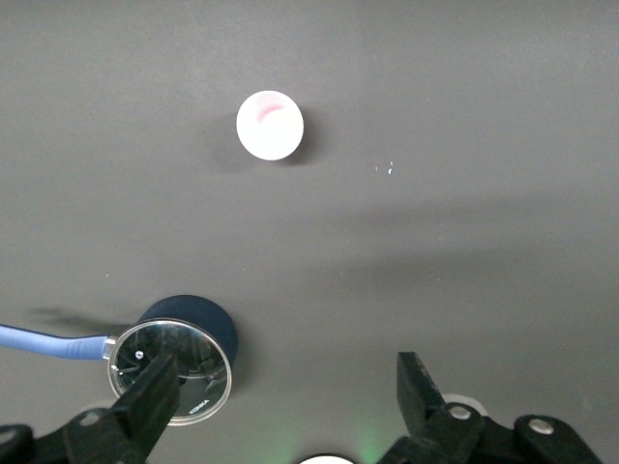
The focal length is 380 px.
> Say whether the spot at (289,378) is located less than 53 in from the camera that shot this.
yes
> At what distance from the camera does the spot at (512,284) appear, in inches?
22.5 in
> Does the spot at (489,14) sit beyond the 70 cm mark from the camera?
no
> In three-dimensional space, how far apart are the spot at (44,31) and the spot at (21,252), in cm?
31.3 cm
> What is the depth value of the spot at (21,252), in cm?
55.8 cm
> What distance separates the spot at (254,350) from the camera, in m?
0.606 m
